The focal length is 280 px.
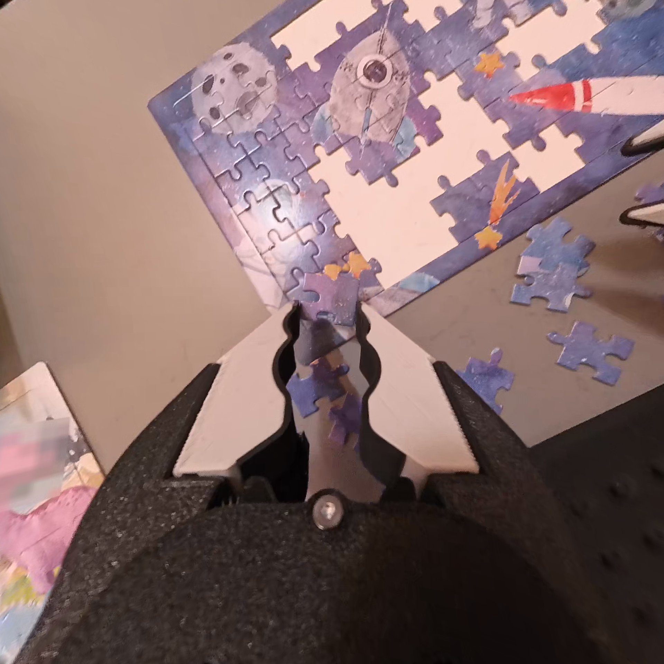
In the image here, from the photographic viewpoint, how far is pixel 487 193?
168mm

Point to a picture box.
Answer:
(37, 467)

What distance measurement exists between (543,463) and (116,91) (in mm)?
365

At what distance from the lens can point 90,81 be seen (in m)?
0.202

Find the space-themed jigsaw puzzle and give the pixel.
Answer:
(360,109)

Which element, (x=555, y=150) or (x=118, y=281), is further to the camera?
(x=118, y=281)

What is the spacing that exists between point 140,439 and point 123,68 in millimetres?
272

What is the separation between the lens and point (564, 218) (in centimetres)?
16.4

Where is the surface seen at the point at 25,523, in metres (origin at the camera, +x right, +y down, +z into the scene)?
(-0.212, 0.132, 0.192)

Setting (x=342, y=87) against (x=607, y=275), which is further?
(x=342, y=87)

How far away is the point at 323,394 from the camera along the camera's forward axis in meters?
0.175

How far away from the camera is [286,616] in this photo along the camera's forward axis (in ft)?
0.131

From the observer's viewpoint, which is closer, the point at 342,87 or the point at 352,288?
the point at 352,288

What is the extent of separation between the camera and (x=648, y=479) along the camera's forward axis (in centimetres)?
13.4

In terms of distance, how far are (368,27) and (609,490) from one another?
30.0 centimetres

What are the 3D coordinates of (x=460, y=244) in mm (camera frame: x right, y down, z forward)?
(78, -53, 169)

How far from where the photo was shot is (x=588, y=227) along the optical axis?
6.37 inches

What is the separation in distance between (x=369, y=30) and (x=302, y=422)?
0.255m

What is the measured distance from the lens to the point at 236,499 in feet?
0.217
